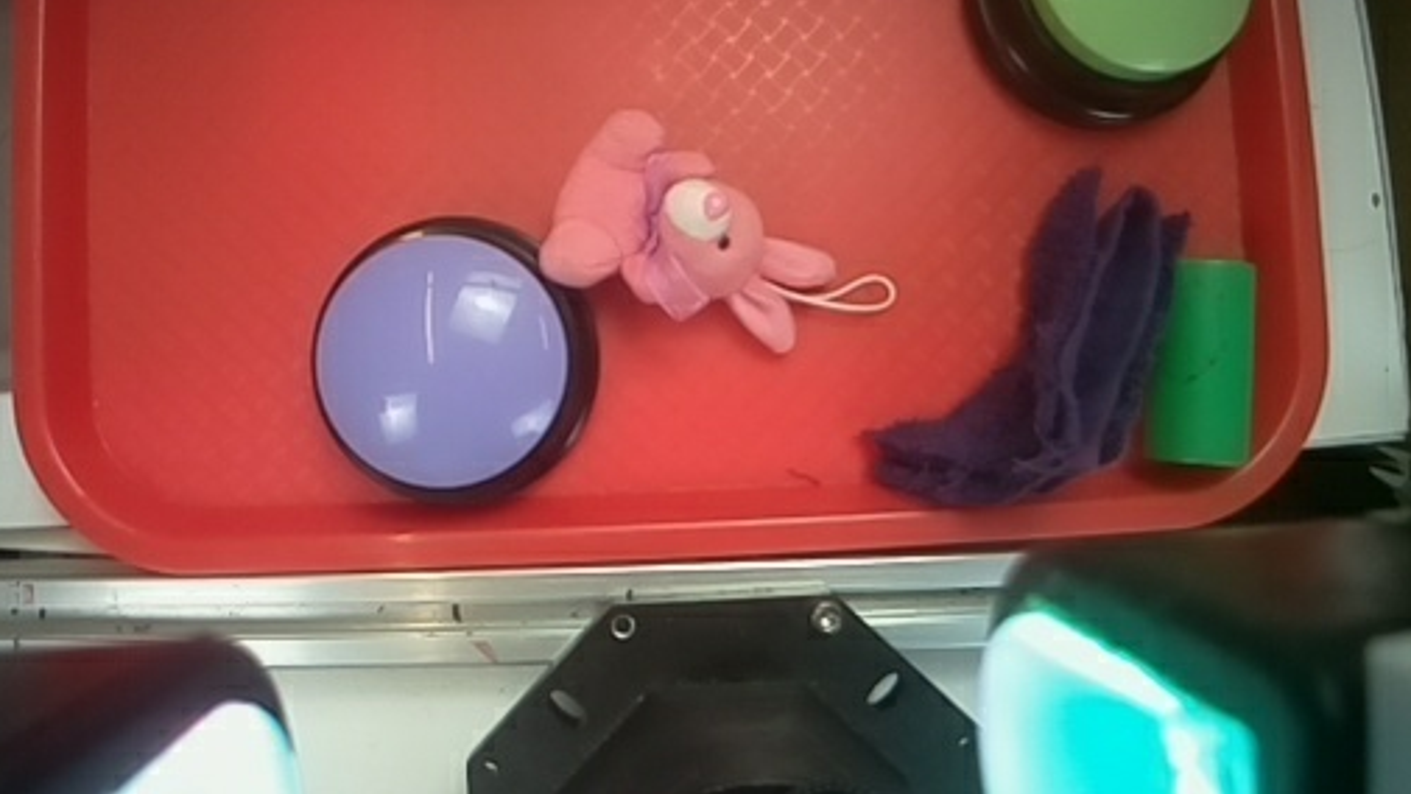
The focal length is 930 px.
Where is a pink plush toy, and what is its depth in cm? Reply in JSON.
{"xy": [674, 239], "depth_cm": 25.8}
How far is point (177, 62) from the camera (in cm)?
29.3
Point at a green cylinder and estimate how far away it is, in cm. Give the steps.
Position in the image: (1200, 362)
Edge pixels: (1198, 465), (1205, 261)
Size in the image = √((1205 − 1198)² + (465 − 261)²) = 204 px
Actual size ≈ 6.0 cm
Distance from the camera = focal length × actual size ÷ size in the image = 930 × 6.0 ÷ 204 = 27.4 cm
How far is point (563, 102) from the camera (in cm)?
29.3
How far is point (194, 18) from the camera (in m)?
0.293
